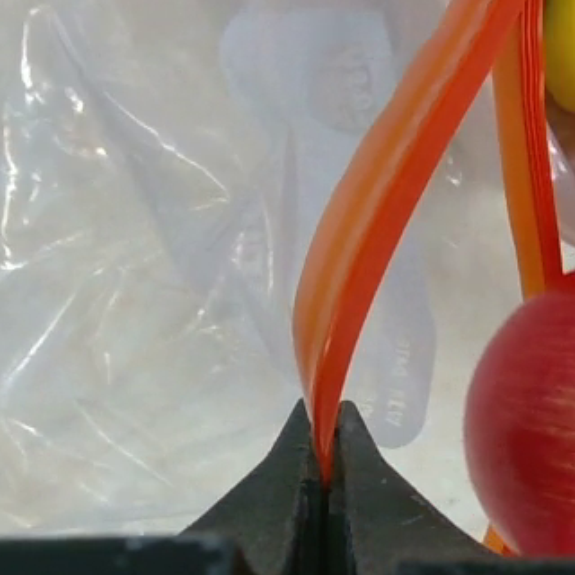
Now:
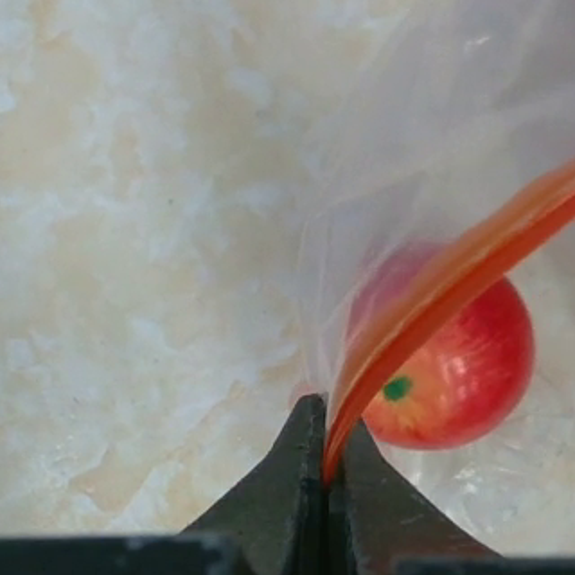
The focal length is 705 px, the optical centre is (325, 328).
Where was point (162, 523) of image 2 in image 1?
out of view
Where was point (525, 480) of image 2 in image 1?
hidden
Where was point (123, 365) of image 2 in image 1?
out of view
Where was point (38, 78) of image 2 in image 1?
out of view
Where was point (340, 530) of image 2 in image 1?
on the gripper
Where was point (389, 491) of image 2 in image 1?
on the gripper
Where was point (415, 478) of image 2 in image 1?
[226, 416]
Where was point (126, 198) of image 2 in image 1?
out of view
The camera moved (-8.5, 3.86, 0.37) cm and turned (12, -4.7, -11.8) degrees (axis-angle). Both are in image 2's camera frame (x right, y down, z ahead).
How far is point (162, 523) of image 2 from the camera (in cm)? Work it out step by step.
In image 1: out of view, so can't triangulate
Depth by eye ~ 35.2 cm
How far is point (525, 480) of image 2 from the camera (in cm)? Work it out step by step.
In image 1: hidden, so can't triangulate
Depth by eye ~ 35.6 cm
